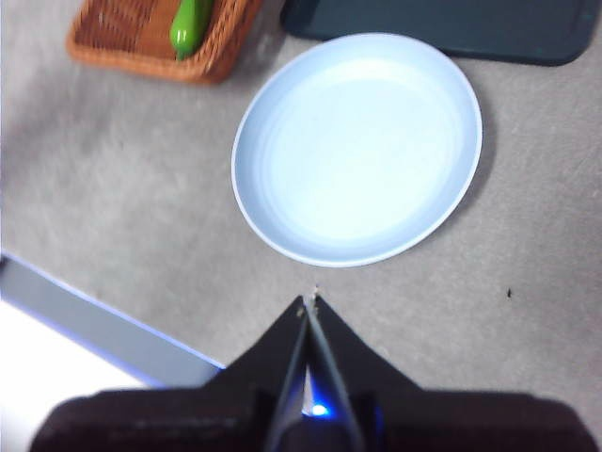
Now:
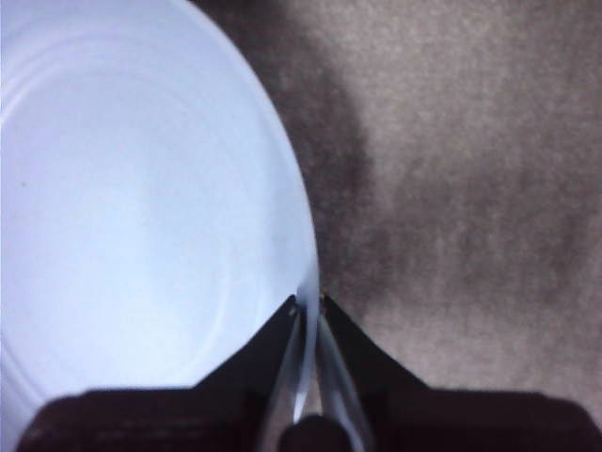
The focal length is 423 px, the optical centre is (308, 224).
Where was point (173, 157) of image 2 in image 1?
[399, 113]
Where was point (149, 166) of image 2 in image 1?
[386, 116]
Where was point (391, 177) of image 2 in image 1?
[500, 131]
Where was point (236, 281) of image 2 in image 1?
[418, 166]
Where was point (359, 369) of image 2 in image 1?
on the gripper
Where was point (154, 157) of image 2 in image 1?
[390, 113]
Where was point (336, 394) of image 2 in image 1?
on the gripper
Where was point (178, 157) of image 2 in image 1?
[402, 114]
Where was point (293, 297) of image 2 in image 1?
on the gripper
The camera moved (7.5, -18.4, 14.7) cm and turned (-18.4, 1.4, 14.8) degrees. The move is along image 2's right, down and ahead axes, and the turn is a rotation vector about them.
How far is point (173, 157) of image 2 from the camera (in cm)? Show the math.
Same point in image 1: (399, 113)
Lens distortion: small
Without the rotation = (399, 113) rotated by (18.4, -1.4, -14.8) degrees = (346, -72)
Disparity in y = -72 - 157 = -229 px
Pixels from centre = -72 - 224 = -296 px
Depth = (focal length * move down - pixels from centre * move ahead) / disparity = (423 * (-18.4) - (-296) * 14.7) / (-229) = (-7783.2 - (-4351.2)) / (-229) = -3432 / (-229) = 15.0 cm
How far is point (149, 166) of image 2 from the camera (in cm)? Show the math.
Same point in image 1: (386, 116)
Lens distortion: small
Without the rotation = (386, 116) rotated by (18.4, -1.4, -14.8) degrees = (333, -64)
Disparity in y = -64 - 166 = -230 px
Pixels from centre = -64 - 224 = -288 px
Depth = (focal length * move down - pixels from centre * move ahead) / disparity = (423 * (-18.4) - (-288) * 14.7) / (-230) = (-7783.2 - (-4233.6)) / (-230) = -3549.6 / (-230) = 15.4 cm
